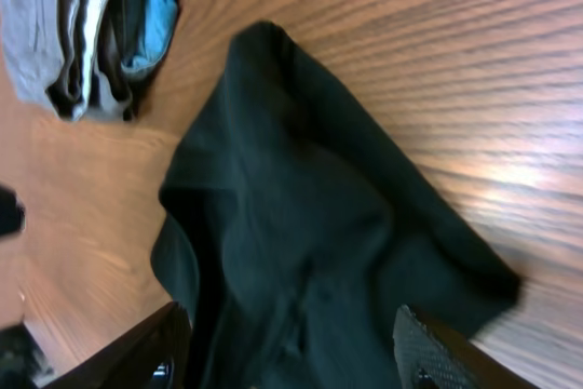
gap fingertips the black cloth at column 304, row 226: 4.9 in
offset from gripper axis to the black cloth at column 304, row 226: 0.3 in right and 1.5 in down
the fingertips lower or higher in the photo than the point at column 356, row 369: higher
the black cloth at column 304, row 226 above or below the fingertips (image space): above
